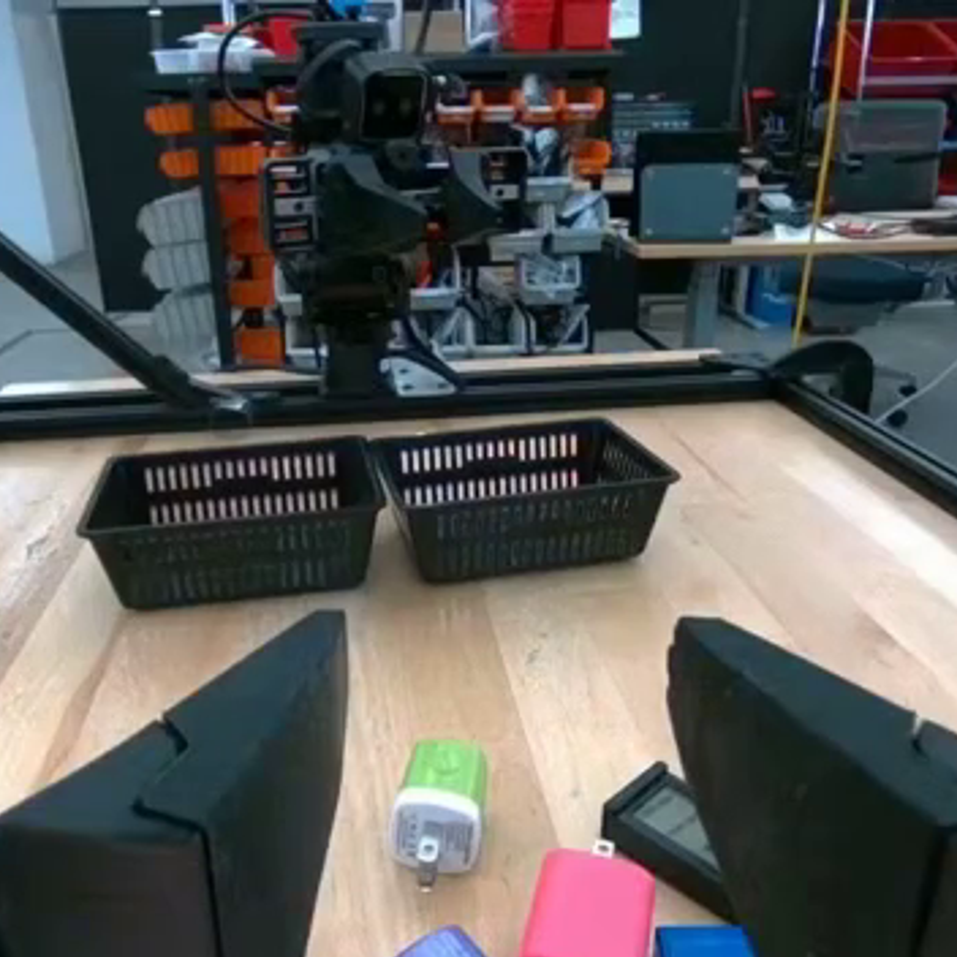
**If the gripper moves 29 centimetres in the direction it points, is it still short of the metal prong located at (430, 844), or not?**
No

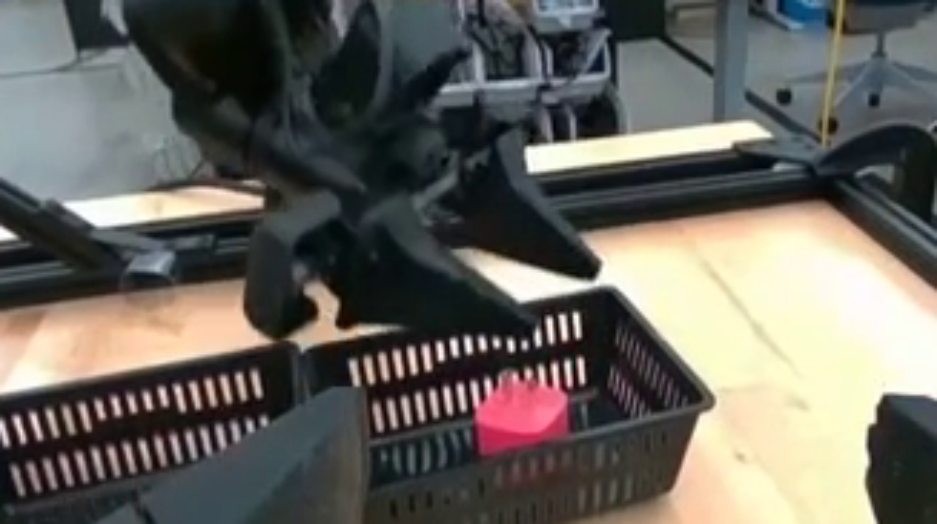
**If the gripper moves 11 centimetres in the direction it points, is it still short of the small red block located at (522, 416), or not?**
Yes

